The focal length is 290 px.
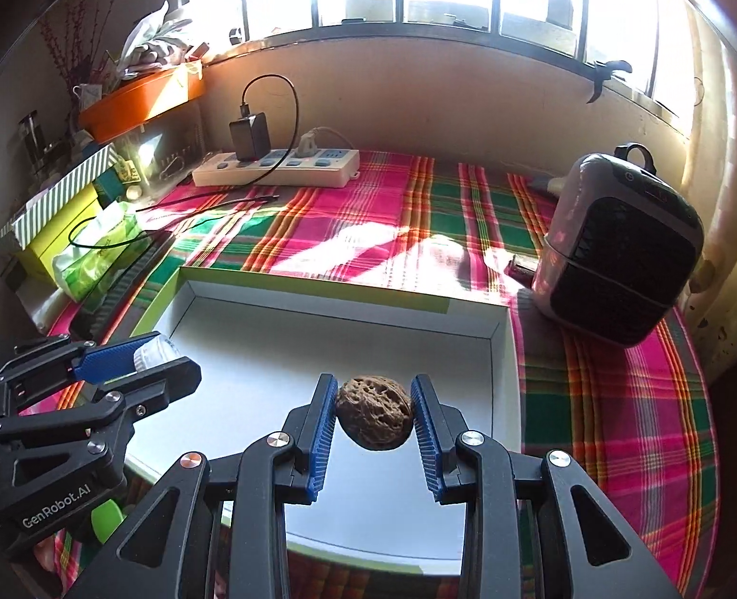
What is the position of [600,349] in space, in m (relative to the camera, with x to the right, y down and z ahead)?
(0.185, 0.038, 0.179)

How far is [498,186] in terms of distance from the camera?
351mm

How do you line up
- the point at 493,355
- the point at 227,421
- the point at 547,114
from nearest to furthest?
1. the point at 227,421
2. the point at 493,355
3. the point at 547,114

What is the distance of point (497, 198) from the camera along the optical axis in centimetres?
32.9

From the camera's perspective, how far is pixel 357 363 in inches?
7.09

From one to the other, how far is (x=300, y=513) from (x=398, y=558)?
56 millimetres

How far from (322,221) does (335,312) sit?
0.122m

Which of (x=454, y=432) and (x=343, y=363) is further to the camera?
(x=343, y=363)

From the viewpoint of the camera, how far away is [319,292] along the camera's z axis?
186mm

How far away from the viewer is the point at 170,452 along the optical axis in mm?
135

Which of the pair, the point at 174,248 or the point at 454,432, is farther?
the point at 174,248

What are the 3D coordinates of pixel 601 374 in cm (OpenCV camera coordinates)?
(17.6, 5.5, 16.5)

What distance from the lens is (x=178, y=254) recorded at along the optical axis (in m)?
0.266

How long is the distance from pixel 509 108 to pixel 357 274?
0.358 metres

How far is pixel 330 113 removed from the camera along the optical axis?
1.380ft

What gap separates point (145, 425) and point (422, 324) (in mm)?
206

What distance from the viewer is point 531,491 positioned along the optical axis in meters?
0.060

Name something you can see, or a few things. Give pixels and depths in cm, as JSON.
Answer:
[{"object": "white floor", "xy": [318, 351], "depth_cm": 18.6}, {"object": "small dark heater", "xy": [621, 252], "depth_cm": 12.8}, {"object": "cap", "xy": [156, 353], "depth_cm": 11.0}, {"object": "brown walnut", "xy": [374, 411], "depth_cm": 9.5}]
